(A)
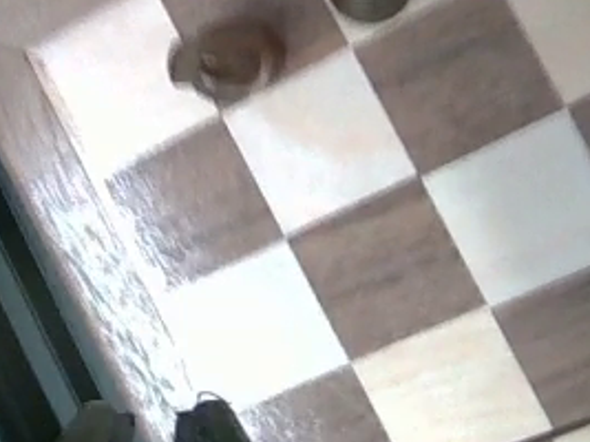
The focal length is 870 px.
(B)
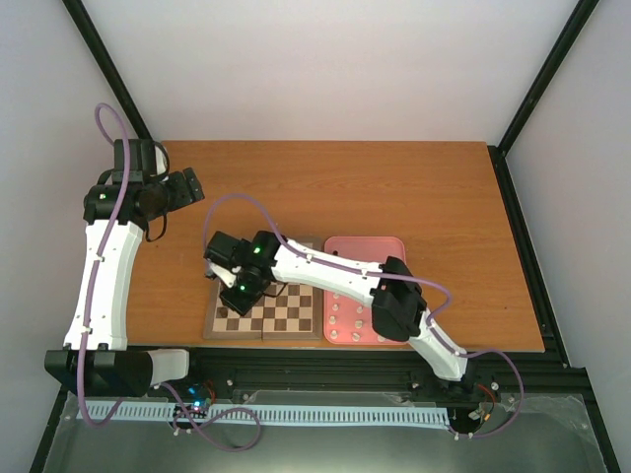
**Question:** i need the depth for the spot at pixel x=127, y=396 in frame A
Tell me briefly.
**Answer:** The camera is 20.0 centimeters from the spot at pixel x=127, y=396 in frame A.

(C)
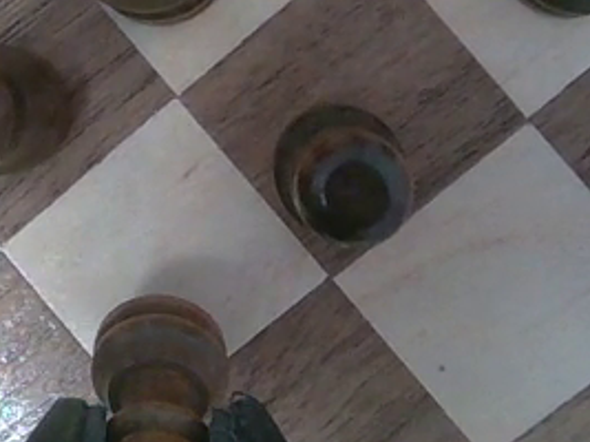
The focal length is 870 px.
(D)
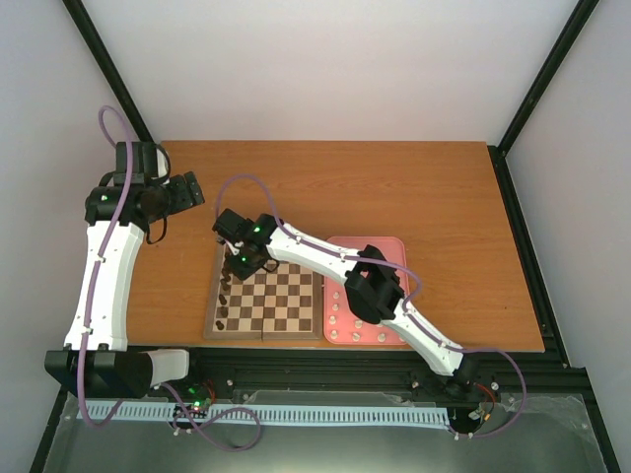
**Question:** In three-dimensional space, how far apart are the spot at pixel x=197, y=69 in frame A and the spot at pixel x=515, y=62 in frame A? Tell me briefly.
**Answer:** About 6.5 centimeters apart.

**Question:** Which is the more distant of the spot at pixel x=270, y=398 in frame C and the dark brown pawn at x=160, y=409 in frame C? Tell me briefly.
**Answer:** The spot at pixel x=270, y=398 in frame C, it's more distant.

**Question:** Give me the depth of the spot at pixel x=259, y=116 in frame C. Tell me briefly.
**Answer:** Around 10.8 centimeters.

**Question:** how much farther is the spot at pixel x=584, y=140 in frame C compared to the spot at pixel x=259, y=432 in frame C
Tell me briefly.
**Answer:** The spot at pixel x=584, y=140 in frame C sits 2.6 centimeters further back.

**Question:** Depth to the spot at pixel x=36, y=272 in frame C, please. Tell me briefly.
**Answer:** 11.0 centimeters.

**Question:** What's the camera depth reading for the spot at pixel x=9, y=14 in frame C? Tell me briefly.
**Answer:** The spot at pixel x=9, y=14 in frame C sits about 10.5 centimeters away.

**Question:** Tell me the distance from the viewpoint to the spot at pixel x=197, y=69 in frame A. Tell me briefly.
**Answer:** 14.9 centimeters.

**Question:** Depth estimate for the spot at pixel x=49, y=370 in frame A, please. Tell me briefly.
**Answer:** Roughly 24.3 centimeters.

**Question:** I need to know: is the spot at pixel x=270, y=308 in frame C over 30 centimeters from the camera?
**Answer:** Nope

